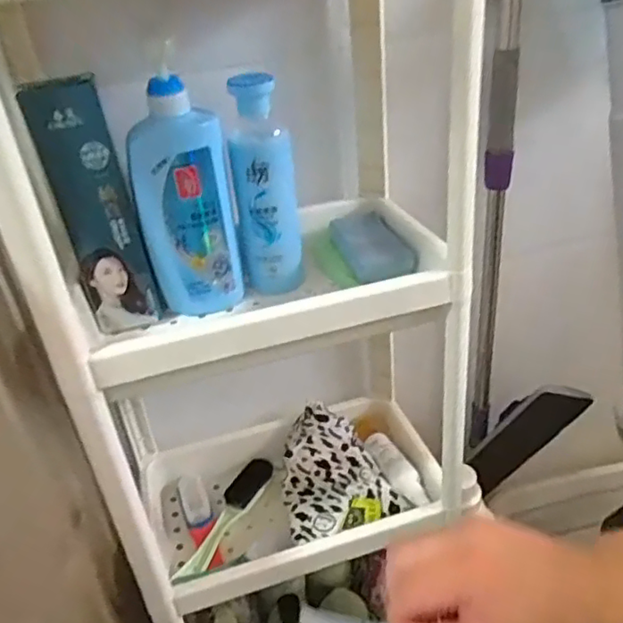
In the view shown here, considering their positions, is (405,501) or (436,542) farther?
(405,501)

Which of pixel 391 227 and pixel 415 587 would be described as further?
pixel 391 227

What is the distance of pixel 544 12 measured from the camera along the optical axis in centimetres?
69.1

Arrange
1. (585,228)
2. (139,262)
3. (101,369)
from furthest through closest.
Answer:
1. (585,228)
2. (139,262)
3. (101,369)

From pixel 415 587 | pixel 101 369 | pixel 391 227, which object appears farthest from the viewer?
pixel 391 227

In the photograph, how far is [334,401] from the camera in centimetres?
86.4

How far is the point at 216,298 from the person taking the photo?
61.3 cm

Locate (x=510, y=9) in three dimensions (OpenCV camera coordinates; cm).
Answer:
(21.5, -32.7, 64.2)

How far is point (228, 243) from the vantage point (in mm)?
592

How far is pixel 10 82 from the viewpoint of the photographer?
1.709ft

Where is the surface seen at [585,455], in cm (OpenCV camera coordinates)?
(46.3, 24.3, 100.2)

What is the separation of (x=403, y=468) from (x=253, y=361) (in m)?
0.32

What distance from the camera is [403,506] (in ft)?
2.31

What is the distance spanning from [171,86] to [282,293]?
0.771 feet

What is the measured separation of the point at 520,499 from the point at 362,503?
0.46 metres

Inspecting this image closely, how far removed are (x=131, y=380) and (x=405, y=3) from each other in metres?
0.47

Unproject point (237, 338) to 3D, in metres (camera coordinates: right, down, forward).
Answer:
(-0.060, 0.022, 0.486)

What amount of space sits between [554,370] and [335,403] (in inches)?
14.26

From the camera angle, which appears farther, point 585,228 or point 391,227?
point 585,228

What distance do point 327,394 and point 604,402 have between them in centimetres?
45.7

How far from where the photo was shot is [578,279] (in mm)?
870

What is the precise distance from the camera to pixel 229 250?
23.49 inches

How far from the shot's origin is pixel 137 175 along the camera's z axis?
21.11 inches
